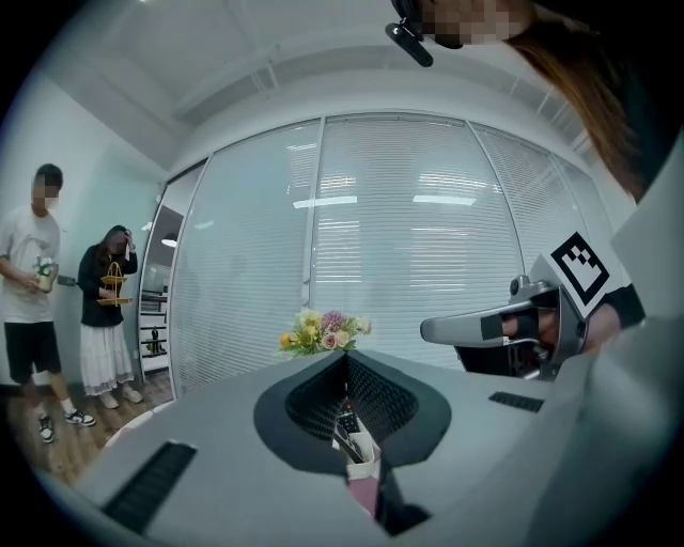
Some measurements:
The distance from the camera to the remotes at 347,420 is 27.4 centimeters.
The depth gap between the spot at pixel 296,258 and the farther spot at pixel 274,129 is 22.3 centimeters.
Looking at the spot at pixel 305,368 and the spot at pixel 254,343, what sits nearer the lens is the spot at pixel 305,368.
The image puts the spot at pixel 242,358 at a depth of 67.3 centimeters.
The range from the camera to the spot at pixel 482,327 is 9.6 centimeters.
